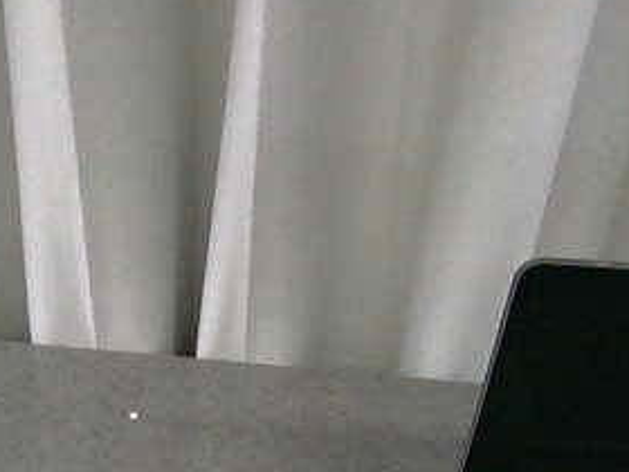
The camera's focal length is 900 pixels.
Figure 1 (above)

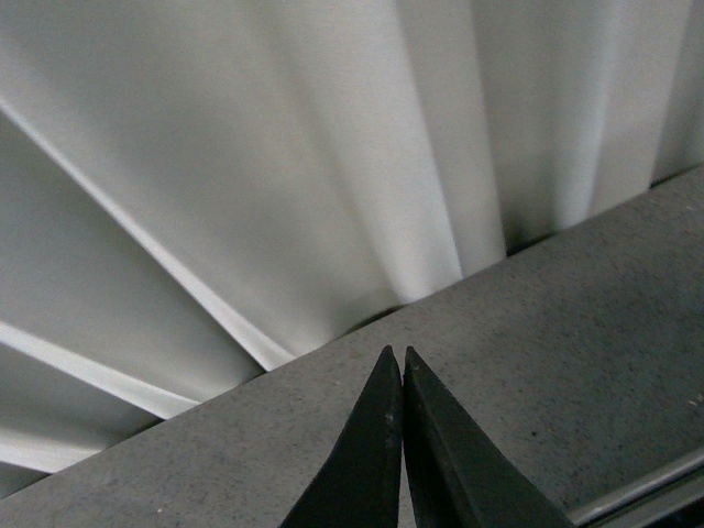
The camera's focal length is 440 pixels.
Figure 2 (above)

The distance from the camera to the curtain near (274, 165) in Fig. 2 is 32.9 centimetres.
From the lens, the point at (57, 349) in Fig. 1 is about 66.0 centimetres away.
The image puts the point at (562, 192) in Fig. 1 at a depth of 59.6 centimetres.
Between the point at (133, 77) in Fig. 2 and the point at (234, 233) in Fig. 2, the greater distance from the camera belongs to the point at (234, 233) in Fig. 2.
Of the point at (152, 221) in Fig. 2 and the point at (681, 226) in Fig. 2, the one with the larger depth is the point at (681, 226) in Fig. 2.
